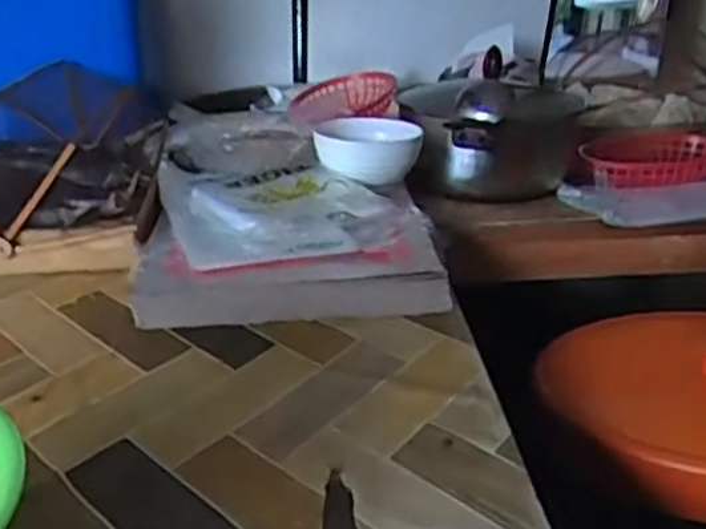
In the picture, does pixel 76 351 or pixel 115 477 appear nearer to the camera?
pixel 115 477

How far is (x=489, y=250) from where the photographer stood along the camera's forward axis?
3.165 feet

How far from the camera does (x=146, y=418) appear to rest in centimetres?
59.0

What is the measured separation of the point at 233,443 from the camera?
0.56 meters

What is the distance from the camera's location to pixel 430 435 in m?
0.57

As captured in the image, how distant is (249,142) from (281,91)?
0.42 m

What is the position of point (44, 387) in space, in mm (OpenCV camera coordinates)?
(-232, 92, 634)

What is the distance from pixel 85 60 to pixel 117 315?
1.660ft

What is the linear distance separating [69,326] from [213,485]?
280mm

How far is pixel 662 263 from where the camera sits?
997 millimetres

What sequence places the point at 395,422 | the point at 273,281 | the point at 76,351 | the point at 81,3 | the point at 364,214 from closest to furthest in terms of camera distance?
the point at 395,422, the point at 76,351, the point at 273,281, the point at 364,214, the point at 81,3

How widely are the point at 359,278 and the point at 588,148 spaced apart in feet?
1.62

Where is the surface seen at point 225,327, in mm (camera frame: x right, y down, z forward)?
(-111, 55, 734)

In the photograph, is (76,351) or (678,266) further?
(678,266)

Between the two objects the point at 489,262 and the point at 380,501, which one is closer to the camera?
the point at 380,501

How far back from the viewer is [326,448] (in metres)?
0.55

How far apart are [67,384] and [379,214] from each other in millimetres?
360

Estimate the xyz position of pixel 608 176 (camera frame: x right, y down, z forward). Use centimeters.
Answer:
(30.9, -10.7, 102.7)

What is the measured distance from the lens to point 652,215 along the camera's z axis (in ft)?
3.22

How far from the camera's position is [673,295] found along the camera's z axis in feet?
3.75

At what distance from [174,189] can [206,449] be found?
0.46 m

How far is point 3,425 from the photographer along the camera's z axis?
0.36 meters

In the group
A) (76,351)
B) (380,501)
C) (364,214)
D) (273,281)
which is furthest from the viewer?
(364,214)
